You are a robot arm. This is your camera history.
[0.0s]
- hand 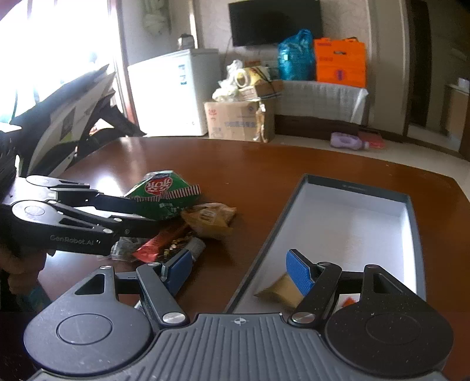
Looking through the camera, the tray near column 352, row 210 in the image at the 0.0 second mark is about 11in away.
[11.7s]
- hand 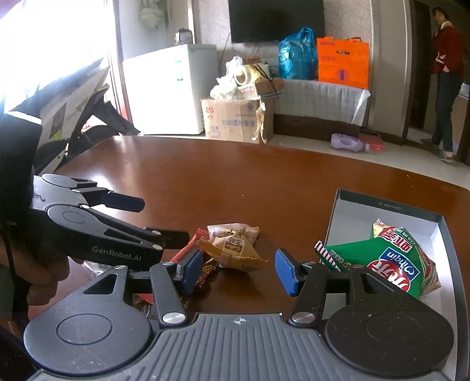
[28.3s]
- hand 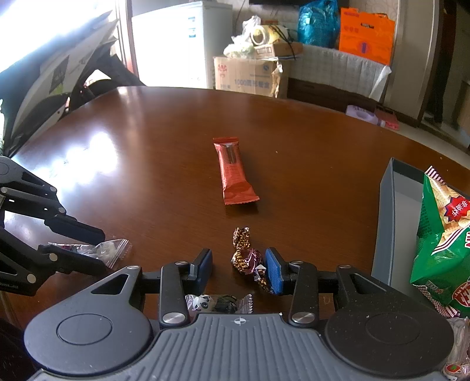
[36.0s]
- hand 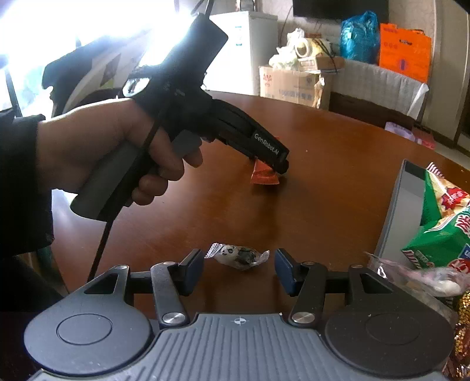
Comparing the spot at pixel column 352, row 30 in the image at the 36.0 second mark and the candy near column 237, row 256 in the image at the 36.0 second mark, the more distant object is the spot at pixel column 352, row 30 in the image at the 36.0 second mark.
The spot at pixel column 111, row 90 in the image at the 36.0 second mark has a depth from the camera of 34in.
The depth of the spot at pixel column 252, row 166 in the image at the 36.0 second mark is 12in.
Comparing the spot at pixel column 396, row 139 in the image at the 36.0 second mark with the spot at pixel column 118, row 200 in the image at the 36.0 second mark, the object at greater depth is the spot at pixel column 396, row 139 in the image at the 36.0 second mark.
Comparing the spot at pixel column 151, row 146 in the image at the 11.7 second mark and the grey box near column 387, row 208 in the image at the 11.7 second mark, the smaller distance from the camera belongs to the grey box near column 387, row 208 in the image at the 11.7 second mark.
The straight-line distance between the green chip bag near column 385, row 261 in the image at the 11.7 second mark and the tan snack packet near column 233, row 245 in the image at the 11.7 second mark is 5in.
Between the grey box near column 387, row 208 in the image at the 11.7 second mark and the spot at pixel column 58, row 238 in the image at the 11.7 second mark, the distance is 13in.
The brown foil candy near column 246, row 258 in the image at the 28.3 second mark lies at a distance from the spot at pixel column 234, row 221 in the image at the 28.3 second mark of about 2in.
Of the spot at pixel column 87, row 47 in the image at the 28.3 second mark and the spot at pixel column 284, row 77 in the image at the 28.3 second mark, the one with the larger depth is the spot at pixel column 284, row 77 in the image at the 28.3 second mark.
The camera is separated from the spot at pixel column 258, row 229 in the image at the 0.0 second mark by 12in.
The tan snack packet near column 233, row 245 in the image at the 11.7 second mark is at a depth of 8in.
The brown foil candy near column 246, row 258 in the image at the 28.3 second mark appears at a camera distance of 6in.
